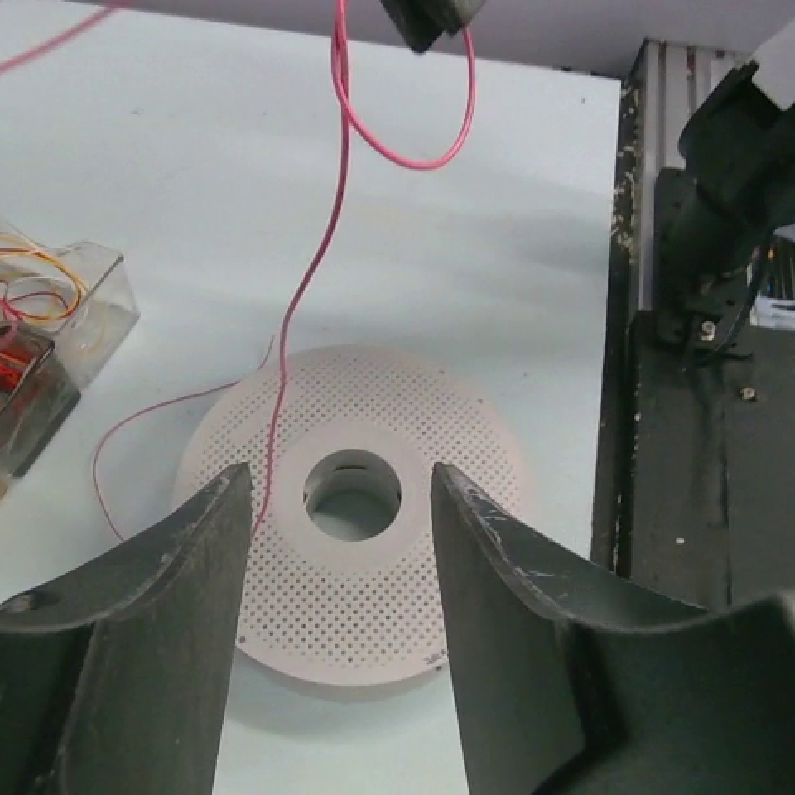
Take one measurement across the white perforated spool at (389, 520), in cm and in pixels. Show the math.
True size ≈ 19.1 cm
Endpoints: (357, 684), (421, 360)
Size in the image = √((421 − 357)² + (684 − 360)²) = 330 px
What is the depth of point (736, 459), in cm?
43.8
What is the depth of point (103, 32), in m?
0.715
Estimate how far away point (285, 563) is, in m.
0.340
